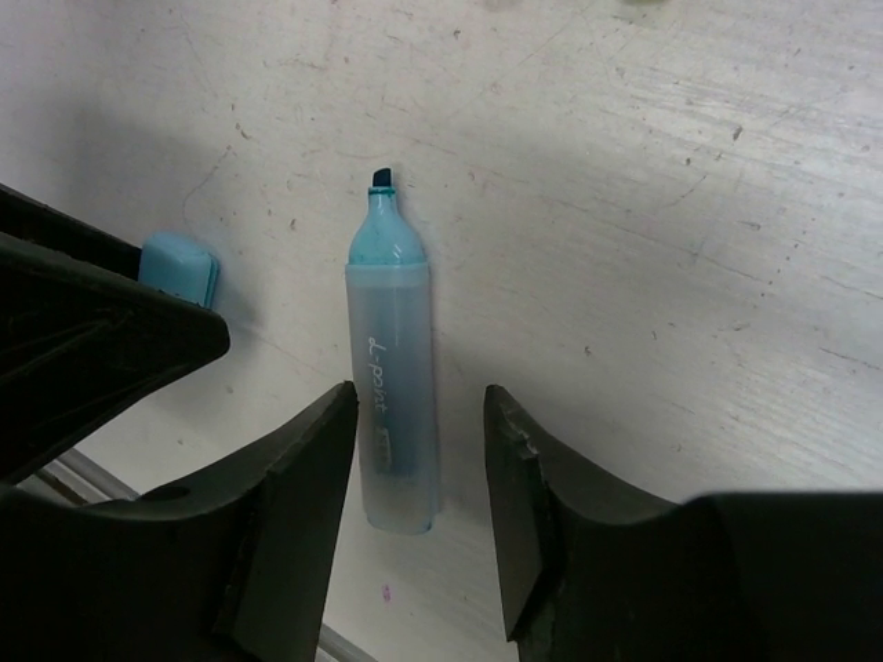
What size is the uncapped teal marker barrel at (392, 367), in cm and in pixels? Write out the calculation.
Physical span ≈ 10.2 cm
Edge pixels: (381, 168), (402, 532)
Apparent span = √((402 - 381)² + (532 - 168)²) = 365 px
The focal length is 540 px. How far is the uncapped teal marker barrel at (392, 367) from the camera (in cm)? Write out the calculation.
Depth = focal length × physical span / apparent span = 540 × 10.2 / 365 = 15.1 cm
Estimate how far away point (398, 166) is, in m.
0.148
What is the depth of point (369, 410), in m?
0.151
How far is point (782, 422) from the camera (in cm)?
12.2
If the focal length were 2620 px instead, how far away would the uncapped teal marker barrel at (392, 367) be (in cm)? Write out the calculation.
Depth = focal length × physical span / apparent span = 2620 × 10.2 / 365 = 73.2 cm
